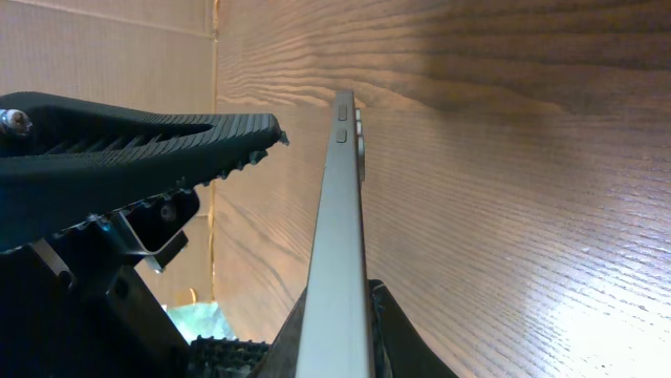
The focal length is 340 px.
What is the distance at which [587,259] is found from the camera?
0.159 m

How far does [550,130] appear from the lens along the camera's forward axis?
17.1 cm

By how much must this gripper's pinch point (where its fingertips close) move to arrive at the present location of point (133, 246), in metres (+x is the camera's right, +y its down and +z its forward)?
(-0.084, -0.010, 0.048)

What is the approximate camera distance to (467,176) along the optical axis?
8.40 inches

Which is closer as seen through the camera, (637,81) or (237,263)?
(637,81)

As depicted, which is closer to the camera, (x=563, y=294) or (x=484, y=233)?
(x=563, y=294)

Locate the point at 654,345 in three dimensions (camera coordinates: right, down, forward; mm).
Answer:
(134, 66, 140)

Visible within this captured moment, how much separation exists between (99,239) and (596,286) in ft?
0.719

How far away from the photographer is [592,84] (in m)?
0.155

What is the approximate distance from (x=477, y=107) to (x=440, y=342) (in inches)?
6.24

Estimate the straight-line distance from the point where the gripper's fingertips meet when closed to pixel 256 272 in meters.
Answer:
0.466

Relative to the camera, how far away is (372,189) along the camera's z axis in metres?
0.290

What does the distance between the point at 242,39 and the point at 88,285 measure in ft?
1.713

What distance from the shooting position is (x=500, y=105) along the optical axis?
7.61 inches

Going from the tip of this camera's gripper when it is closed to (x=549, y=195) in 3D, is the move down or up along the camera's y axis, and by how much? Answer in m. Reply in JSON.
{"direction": "up", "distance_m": 0.031}

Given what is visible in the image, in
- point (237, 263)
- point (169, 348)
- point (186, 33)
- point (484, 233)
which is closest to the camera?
point (169, 348)

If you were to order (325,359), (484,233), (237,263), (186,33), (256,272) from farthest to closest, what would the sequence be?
(186,33) → (237,263) → (256,272) → (484,233) → (325,359)

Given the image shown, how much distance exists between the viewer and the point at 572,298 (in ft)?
0.541

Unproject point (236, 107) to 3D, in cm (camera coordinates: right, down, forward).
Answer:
(-16.7, -13.9, 59.2)

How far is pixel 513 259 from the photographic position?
0.189m

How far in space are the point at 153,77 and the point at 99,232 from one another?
24.33 inches

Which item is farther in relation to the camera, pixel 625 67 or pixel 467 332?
pixel 467 332

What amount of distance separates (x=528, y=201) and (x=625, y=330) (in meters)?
0.069

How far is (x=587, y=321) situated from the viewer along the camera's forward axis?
0.160 m

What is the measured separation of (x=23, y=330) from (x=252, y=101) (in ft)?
1.531

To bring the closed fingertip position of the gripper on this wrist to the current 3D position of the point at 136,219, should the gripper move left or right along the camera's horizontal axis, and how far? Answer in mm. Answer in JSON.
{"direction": "left", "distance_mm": 83}

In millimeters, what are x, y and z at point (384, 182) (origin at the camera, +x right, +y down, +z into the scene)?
(42, -4, 278)
